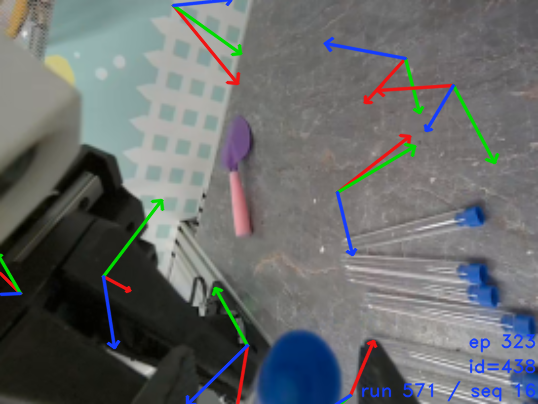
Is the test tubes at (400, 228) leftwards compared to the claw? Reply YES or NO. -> NO.
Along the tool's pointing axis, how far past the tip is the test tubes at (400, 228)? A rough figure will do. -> 25 centimeters.
